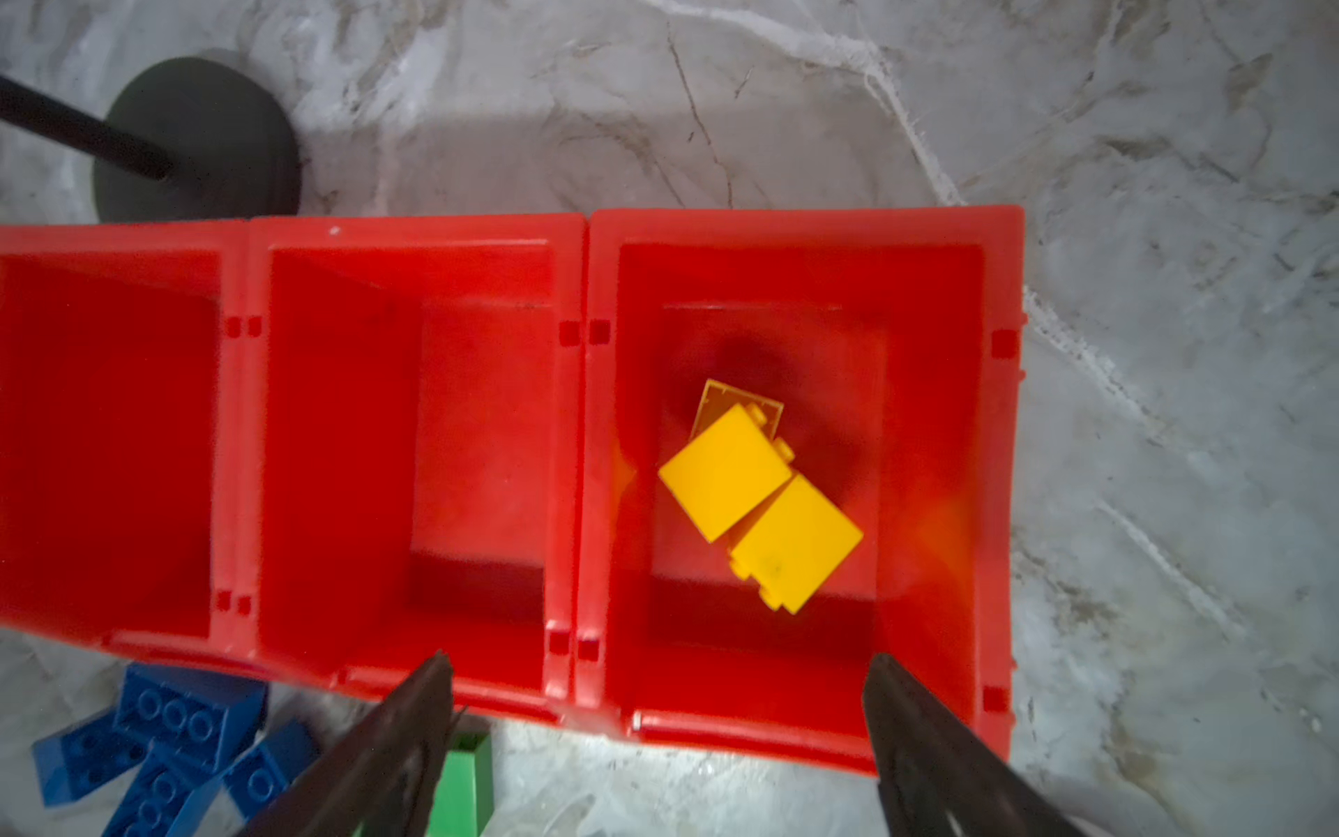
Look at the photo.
Q1. If the blue brick at <188, 710> should be pushed toward the yellow brick at <722, 475>, do the fingers go on its left or right side in the camera image?
[A] right
[B] left
A1. B

Q2. For a grab at the centre of this view, which way would the grab be too far relative to the blue brick at <188, 710>, right or left?
[A] left
[B] right
A2. B

